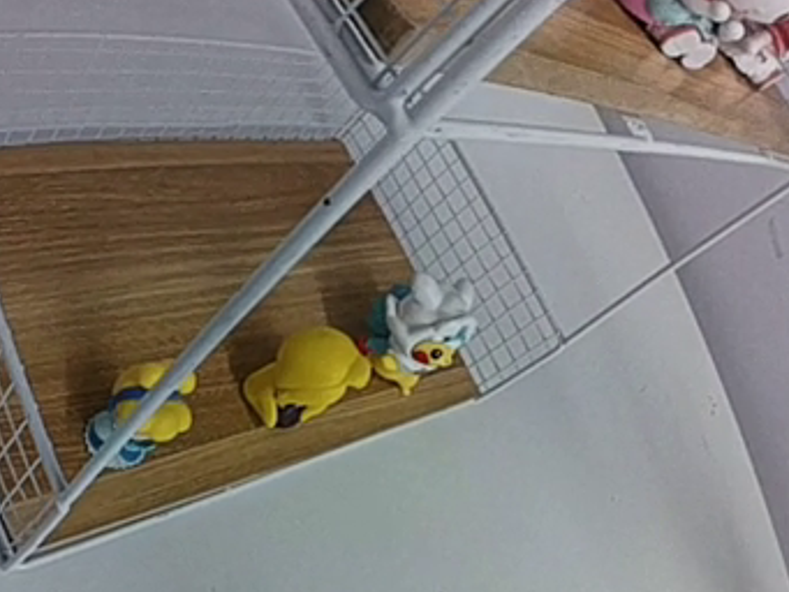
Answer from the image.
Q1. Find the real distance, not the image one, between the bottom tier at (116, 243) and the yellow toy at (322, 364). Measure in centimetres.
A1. The distance is about 11.7 centimetres.

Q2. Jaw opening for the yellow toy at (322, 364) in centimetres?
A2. Around 3.4 centimetres across.

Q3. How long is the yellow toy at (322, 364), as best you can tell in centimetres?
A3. close to 5.4 centimetres

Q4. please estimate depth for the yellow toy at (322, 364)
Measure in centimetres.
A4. 33.1 centimetres from the camera.

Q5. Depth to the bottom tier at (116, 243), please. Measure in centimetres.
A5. 35.8 centimetres, roughly.

